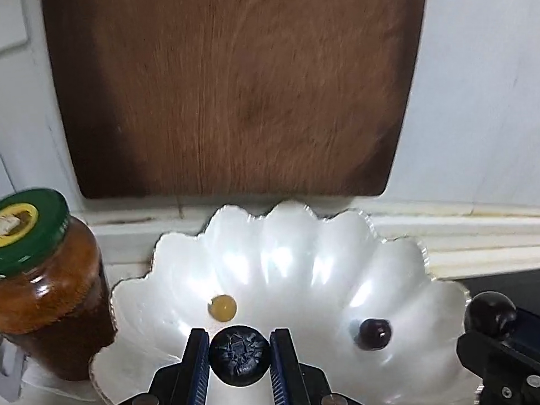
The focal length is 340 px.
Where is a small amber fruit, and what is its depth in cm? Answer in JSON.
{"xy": [222, 306], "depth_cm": 29.2}
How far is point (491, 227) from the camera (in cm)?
34.9
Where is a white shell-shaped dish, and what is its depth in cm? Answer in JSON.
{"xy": [296, 271], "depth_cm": 32.4}
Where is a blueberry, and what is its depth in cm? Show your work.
Location: (238, 351)
Opposite edges: (239, 325), (239, 386)
Size in the image = 386 - 325 = 61 px
Real size: about 2.1 cm
Depth = focal length * real size / size in the image = 340 * 2.1 / 61 = 11.7 cm
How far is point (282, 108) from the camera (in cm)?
23.2
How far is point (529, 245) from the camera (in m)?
0.374
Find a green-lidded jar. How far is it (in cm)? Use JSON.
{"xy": [31, 258], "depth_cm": 17.2}
